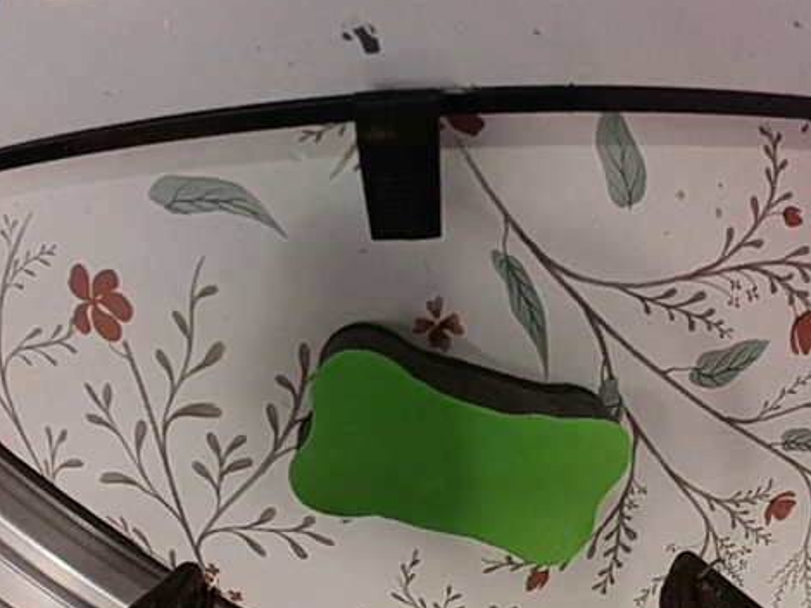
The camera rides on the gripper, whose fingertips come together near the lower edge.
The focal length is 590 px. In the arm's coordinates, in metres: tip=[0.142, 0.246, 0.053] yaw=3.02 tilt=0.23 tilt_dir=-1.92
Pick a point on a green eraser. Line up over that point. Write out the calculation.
Green eraser: at (423, 439)
Where the gripper would land: (429, 513)
Offset right in the image ~ -0.001 m
Offset up in the image ~ 0.018 m
Image right, in the arm's axes = (cos(yaw), sin(yaw)) = (cos(3.02), sin(3.02)) = (-0.993, 0.121)
Image up, in the arm's axes = (-sin(yaw), cos(yaw)) = (-0.121, -0.993)
Move = offset right * image right + offset up * image up = -0.001 * (-0.993, 0.121) + 0.018 * (-0.121, -0.993) = (-0.001, -0.018) m
Target = tip + move = (0.142, 0.246) + (-0.001, -0.018) = (0.141, 0.228) m
Distance to move = sqrt((-0.001)**2 + (-0.018)**2) = 0.018 m
Already lined up (within 0.02 m)? 0.018 < 0.02, so yes
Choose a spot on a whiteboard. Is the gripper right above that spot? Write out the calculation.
Whiteboard: at (83, 4)
Where the gripper would land: (429, 513)
Offset right in the image ~ -0.052 m
Offset up in the image ~ 0.100 m
Image right, in the arm's axes = (cos(yaw), sin(yaw)) = (cos(3.02), sin(3.02)) = (-0.993, 0.121)
Image up, in the arm's axes = (-sin(yaw), cos(yaw)) = (-0.121, -0.993)
Move = offset right * image right + offset up * image up = -0.052 * (-0.993, 0.121) + 0.100 * (-0.121, -0.993) = (0.040, -0.106) m
Target = tip + move = (0.142, 0.246) + (0.040, -0.106) = (0.182, 0.140) m
Distance to move = sqrt(0.040**2 + (-0.106)**2) = 0.113 m
Lined up (within 0.02 m)? 0.113 >= 0.02, so no
